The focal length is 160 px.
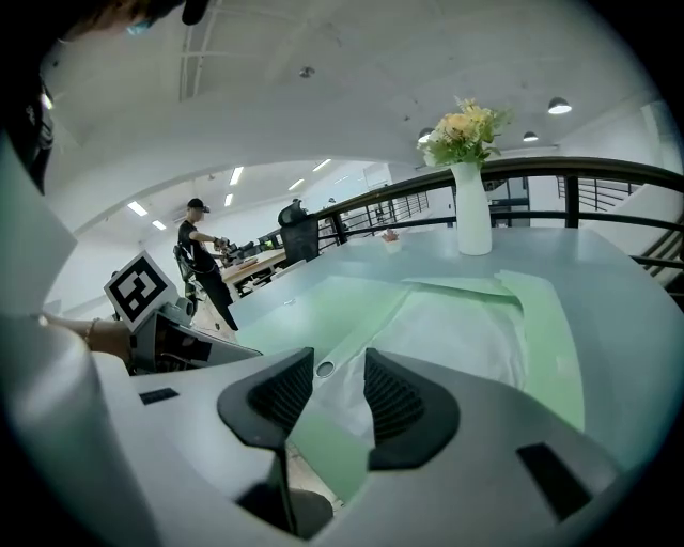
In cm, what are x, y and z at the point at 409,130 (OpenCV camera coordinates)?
(194.7, -398.6, 354.5)

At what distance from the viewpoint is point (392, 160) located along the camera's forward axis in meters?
4.13

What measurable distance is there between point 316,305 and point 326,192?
5.63 metres

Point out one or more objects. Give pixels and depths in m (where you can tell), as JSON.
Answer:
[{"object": "dark railing", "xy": [566, 172]}, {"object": "person", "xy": [206, 271]}, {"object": "white vase", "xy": [470, 208], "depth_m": 0.321}]

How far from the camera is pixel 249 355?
155mm

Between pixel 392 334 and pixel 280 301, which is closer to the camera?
pixel 392 334

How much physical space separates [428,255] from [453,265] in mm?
101

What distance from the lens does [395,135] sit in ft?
11.51

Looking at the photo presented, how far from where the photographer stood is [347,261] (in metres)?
0.61

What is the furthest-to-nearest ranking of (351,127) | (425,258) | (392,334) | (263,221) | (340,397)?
1. (263,221)
2. (351,127)
3. (425,258)
4. (392,334)
5. (340,397)

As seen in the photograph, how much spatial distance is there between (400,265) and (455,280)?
19.9 cm

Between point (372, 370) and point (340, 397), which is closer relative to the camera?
point (372, 370)

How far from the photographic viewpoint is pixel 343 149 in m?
3.01

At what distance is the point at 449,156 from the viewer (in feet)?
0.95

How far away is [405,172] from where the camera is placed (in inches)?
195.91

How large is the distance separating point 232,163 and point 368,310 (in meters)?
2.79

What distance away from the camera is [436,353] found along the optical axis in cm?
16.4

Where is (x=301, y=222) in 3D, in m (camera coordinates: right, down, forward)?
(-0.329, -0.395, 1.285)
